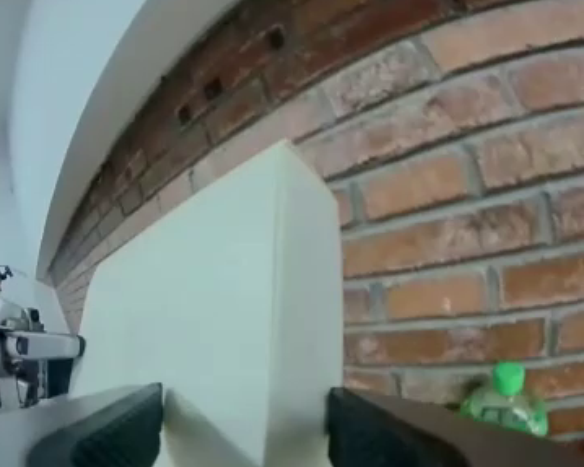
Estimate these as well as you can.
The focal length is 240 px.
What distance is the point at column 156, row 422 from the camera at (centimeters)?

The point at column 156, row 422 sits about 6.9 centimeters away.

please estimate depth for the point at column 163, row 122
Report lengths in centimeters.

I'd estimate 41.4 centimeters.

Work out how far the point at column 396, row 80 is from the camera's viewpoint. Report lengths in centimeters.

About 23.9 centimeters.

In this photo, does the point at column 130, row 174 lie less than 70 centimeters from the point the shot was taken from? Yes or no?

Yes.

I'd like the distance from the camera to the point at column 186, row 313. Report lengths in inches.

Roughly 3.6 inches from the viewpoint.

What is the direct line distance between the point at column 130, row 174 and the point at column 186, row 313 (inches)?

21.9 inches

